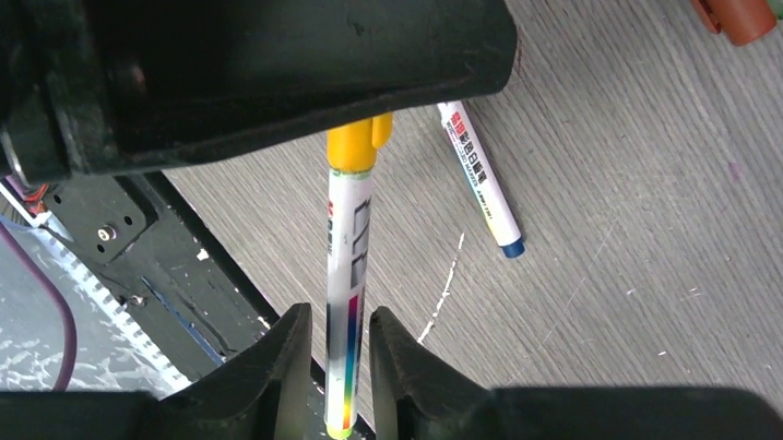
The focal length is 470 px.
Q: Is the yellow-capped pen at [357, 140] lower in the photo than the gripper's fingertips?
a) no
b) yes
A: a) no
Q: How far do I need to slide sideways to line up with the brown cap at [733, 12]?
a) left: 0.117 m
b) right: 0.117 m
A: b) right: 0.117 m
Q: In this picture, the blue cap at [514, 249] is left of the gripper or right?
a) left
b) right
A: b) right
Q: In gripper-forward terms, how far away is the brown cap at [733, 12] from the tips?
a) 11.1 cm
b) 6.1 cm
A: b) 6.1 cm
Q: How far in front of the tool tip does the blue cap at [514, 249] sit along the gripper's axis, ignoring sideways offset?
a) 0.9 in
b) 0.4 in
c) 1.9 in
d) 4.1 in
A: c) 1.9 in
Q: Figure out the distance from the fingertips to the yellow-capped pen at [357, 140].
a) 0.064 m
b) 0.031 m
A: a) 0.064 m
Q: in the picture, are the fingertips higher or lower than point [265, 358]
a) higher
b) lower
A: a) higher
